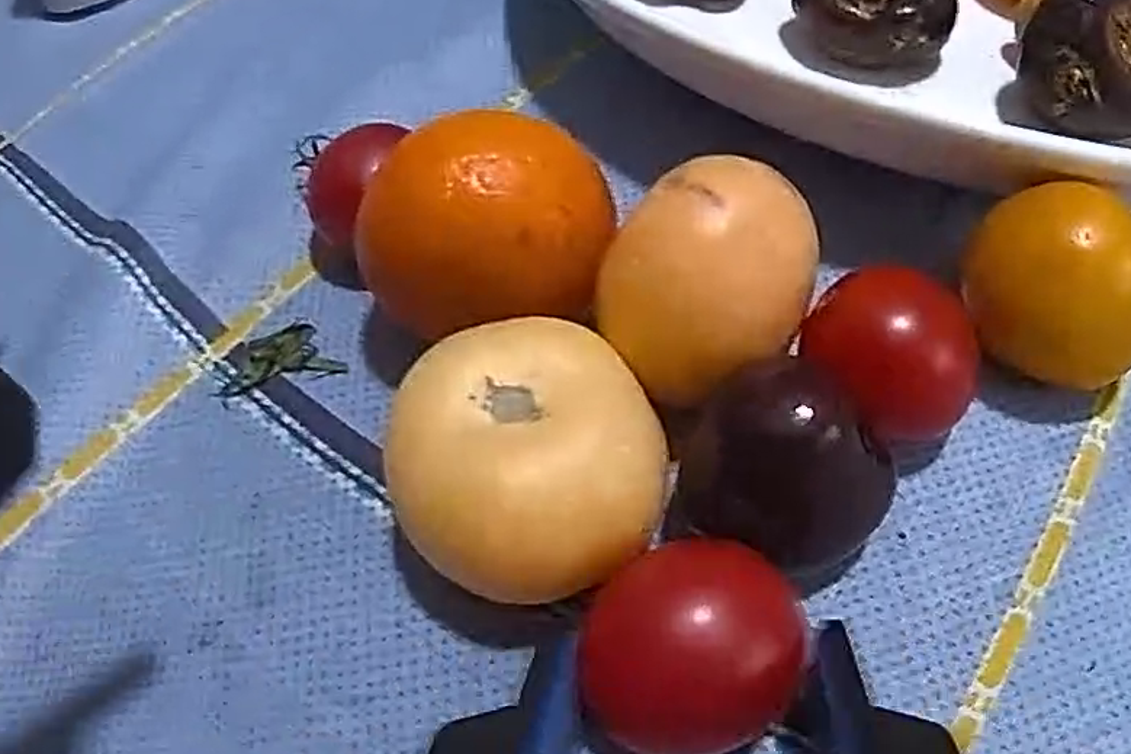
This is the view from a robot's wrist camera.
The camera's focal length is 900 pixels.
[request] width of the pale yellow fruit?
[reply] 4.0 centimeters
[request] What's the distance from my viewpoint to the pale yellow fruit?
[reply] 11.8 centimeters
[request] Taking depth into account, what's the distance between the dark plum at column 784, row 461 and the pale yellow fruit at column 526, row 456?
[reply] 3.5 centimeters
